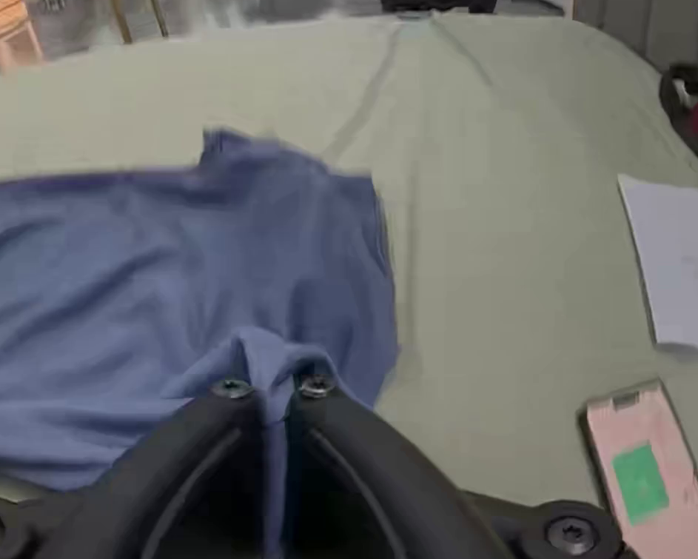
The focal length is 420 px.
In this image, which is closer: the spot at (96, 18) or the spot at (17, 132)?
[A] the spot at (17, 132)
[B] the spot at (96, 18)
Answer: [A] the spot at (17, 132)
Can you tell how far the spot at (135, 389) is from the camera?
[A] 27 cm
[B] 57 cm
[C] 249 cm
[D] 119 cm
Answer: [A] 27 cm
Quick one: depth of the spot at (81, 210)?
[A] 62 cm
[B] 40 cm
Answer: [B] 40 cm
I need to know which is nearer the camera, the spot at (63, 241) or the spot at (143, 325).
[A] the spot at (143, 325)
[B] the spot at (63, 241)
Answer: [A] the spot at (143, 325)
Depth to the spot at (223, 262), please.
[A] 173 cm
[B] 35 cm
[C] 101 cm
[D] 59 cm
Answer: [B] 35 cm
